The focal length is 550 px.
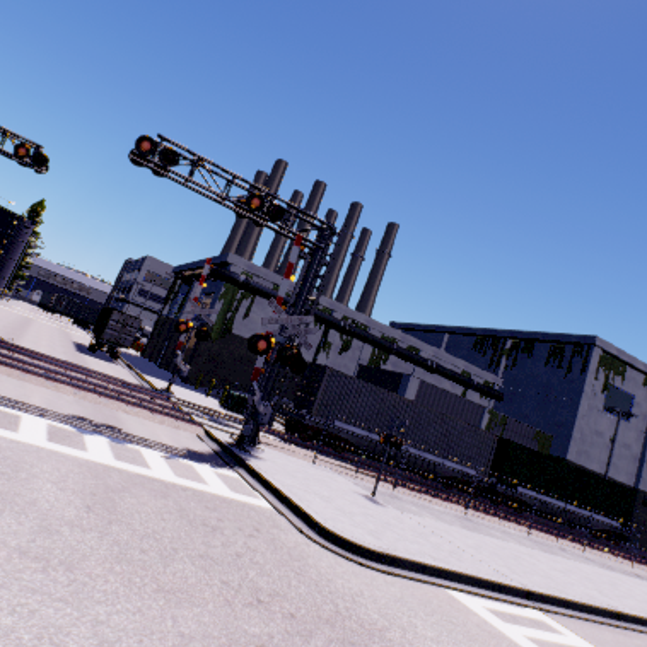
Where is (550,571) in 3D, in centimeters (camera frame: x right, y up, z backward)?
(700, -755, -1768)

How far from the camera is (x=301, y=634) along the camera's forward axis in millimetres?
7000

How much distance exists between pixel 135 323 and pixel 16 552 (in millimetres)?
36018

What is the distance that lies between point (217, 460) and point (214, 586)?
9.40m

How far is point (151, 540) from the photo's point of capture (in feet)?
26.7

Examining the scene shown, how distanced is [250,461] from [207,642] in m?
10.7

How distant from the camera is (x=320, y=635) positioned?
7160mm

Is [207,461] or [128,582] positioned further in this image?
[207,461]

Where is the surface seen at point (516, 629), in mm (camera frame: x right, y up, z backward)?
(3616, -5671, -10854)

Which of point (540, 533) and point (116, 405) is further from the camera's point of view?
point (540, 533)

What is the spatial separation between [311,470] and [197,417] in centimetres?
564

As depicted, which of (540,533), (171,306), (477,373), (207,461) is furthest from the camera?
(171,306)

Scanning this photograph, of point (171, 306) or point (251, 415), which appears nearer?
point (251, 415)

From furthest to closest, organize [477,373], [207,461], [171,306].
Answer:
[171,306] > [477,373] > [207,461]

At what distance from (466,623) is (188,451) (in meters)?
9.04

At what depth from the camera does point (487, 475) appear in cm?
3318

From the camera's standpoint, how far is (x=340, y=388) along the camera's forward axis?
2874cm

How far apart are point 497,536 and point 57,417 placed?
17870 mm

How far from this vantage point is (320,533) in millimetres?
11942

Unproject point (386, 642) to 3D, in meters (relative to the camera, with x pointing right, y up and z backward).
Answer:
(0.85, -4.24, -7.77)

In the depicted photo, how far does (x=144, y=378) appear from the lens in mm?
33392

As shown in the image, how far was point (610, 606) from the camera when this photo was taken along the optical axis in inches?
598

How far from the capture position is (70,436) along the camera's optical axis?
41.3ft
